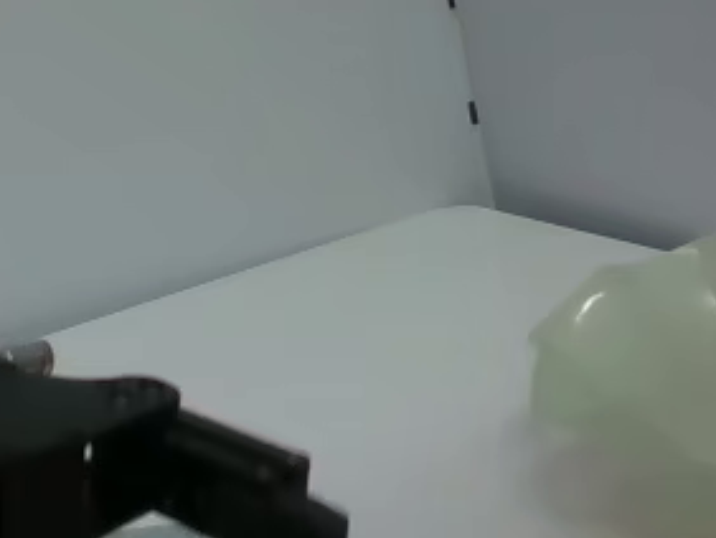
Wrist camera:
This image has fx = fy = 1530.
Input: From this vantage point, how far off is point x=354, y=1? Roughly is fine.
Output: Around 93 centimeters.
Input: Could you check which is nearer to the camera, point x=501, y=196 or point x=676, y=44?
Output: Point x=676, y=44.
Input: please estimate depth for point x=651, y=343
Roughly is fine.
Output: Around 58 centimeters.
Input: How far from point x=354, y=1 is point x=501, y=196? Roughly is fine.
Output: Around 16 centimeters.
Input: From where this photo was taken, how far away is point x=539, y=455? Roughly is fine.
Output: Around 60 centimeters.
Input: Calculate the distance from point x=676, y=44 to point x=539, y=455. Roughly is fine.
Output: Around 26 centimeters.
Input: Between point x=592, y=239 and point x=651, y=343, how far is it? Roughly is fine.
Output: Around 27 centimeters.
